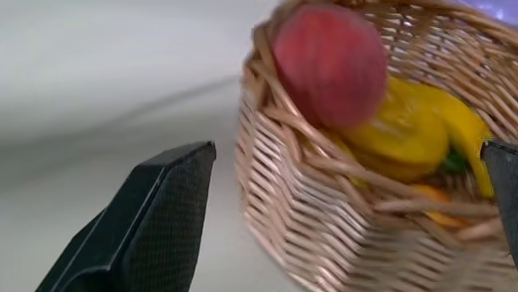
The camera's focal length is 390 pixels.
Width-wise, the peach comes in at 0.06m.
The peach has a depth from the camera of 0.19m.
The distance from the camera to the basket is 0.16m.
